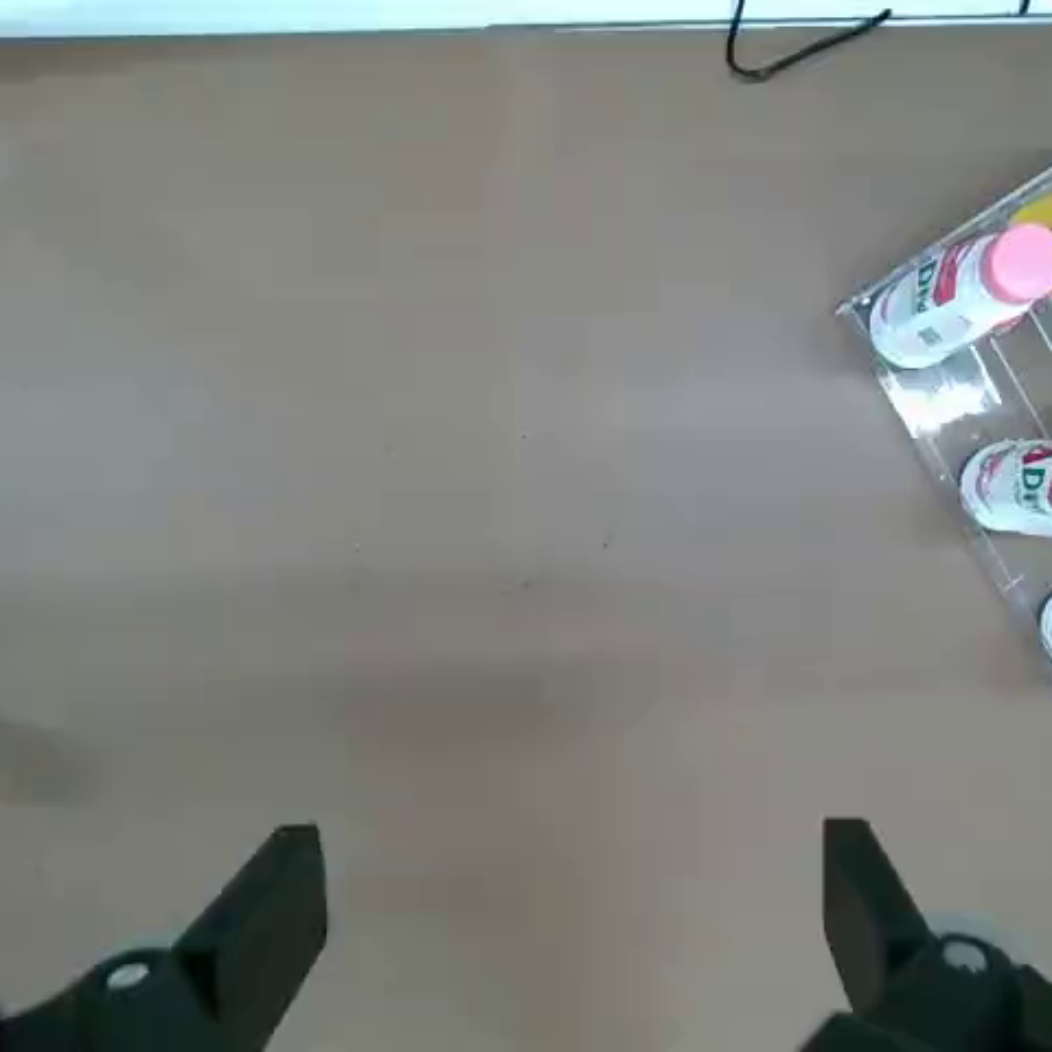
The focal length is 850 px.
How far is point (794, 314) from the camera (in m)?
0.64
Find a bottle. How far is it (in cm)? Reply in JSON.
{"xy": [1022, 487], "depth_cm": 53.9}
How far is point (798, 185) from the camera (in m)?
0.63
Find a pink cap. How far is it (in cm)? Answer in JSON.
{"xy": [1026, 261], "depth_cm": 43.7}
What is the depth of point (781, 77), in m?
0.63
